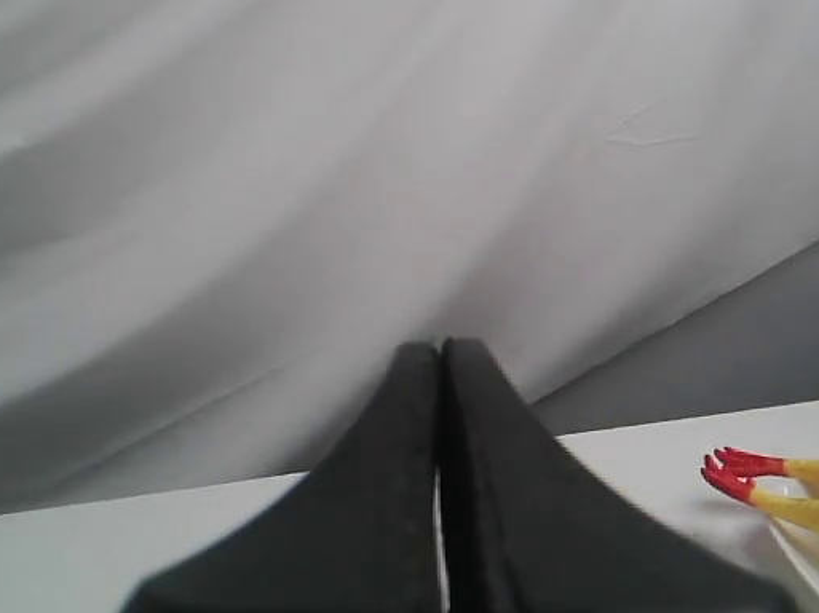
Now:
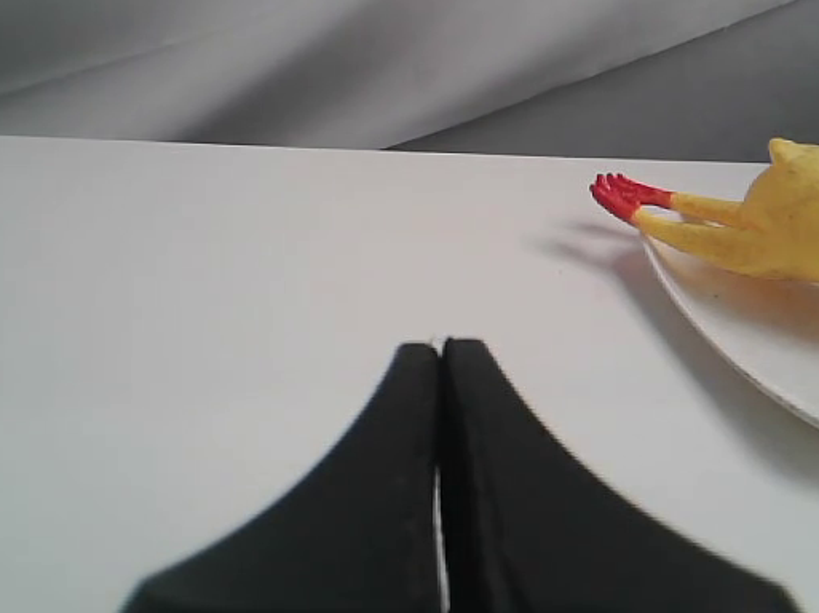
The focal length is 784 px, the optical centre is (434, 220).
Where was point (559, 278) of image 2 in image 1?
hidden
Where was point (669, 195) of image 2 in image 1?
[782, 463]
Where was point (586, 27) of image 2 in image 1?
[659, 279]
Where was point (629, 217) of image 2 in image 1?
[747, 498]
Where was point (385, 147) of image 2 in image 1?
hidden
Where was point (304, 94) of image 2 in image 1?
hidden
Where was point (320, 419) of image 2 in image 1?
out of view
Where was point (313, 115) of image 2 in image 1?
hidden
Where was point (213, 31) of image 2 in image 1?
[321, 347]
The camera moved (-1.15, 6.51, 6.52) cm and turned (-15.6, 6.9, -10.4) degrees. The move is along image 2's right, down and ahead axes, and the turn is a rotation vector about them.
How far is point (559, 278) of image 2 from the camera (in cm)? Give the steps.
Match in image 1: hidden, so can't triangulate
Depth ≈ 52.5 cm
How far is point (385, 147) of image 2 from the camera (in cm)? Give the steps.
Match in image 1: hidden, so can't triangulate
Depth ≈ 93.9 cm
